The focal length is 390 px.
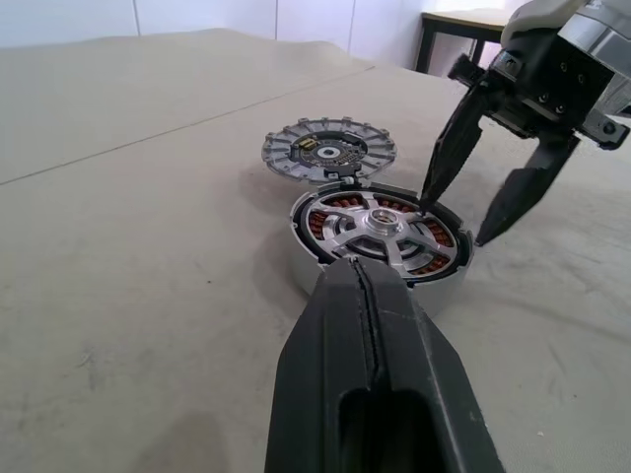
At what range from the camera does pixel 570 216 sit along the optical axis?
272 millimetres

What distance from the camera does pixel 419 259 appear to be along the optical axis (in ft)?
0.613

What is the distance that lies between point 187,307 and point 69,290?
0.183ft

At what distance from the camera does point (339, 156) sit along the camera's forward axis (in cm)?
26.0

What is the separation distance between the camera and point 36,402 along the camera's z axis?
0.133 metres

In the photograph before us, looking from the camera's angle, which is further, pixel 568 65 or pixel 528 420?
pixel 568 65

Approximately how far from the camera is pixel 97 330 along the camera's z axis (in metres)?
0.158

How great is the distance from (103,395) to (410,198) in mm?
176

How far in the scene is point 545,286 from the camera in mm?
206

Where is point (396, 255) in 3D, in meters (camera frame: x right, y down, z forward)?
(0.037, 0.008, 0.182)

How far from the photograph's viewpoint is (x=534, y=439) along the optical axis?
13.5cm

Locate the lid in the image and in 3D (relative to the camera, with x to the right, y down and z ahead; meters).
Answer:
(329, 149), at (0.009, -0.061, 0.265)

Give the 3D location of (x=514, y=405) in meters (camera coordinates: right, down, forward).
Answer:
(0.075, 0.063, 0.145)

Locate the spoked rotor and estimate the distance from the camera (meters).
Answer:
(381, 228), 0.196 meters

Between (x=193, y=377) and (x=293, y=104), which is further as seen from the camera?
(x=293, y=104)

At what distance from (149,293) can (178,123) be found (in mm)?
214

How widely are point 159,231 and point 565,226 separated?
0.259 m

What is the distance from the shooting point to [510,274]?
21.1cm

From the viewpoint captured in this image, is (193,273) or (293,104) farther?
(293,104)
